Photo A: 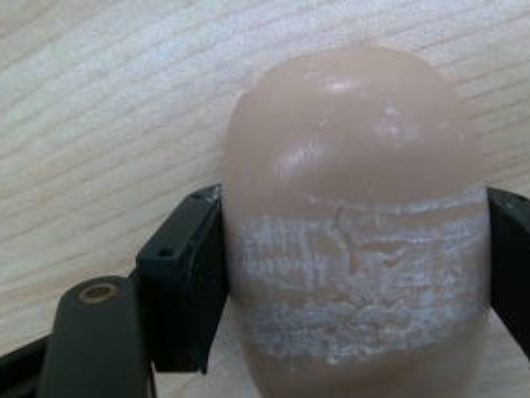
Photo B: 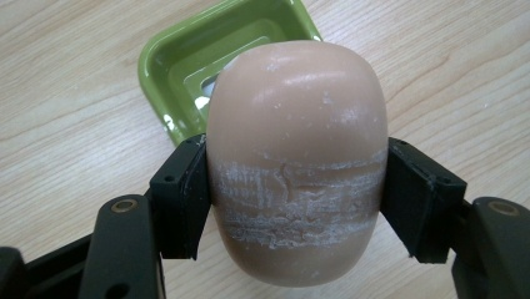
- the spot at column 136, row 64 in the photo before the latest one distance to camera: 10.4 centimetres.
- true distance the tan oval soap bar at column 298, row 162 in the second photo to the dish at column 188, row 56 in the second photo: 11.1 centimetres.
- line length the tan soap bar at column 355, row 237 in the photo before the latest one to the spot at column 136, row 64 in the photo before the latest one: 7.1 centimetres.
